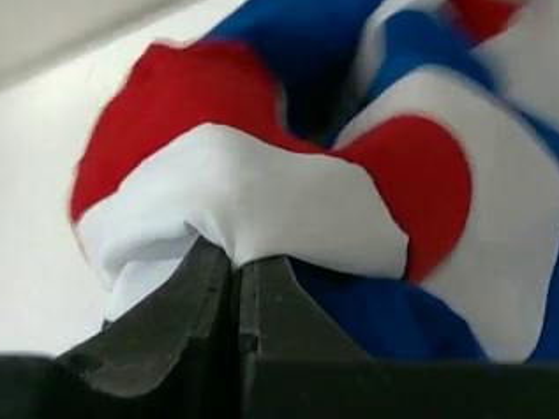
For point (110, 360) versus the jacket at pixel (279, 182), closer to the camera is point (110, 360).
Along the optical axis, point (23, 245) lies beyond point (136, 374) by 28.4 in.
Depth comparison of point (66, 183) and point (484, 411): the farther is point (66, 183).
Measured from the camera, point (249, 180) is 5.3 in away.
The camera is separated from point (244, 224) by 5.0 in.
